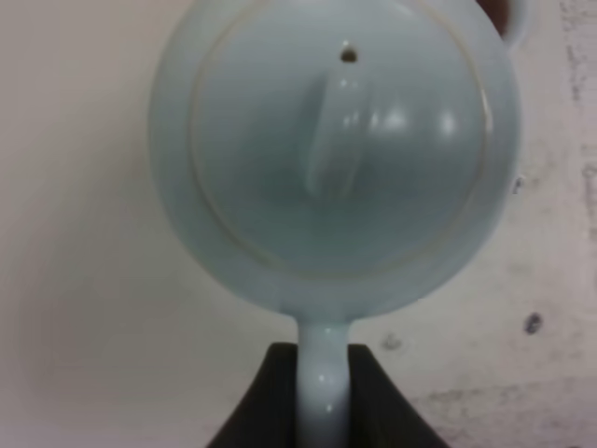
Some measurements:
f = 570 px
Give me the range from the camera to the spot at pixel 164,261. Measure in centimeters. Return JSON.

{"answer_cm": 34.7}

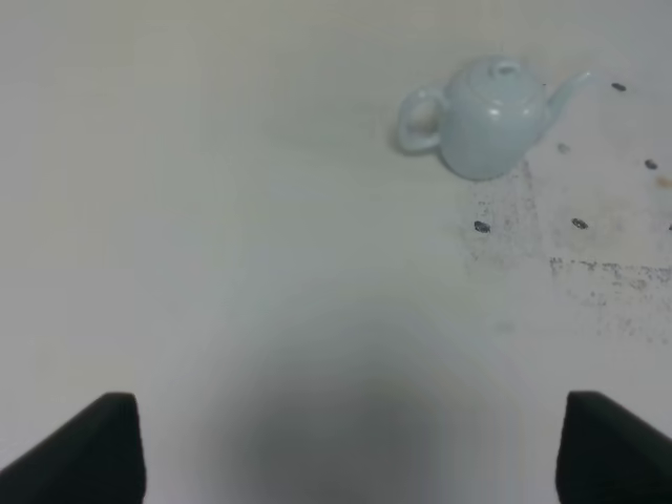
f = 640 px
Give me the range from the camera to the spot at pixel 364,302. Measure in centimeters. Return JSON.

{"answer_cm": 39.4}

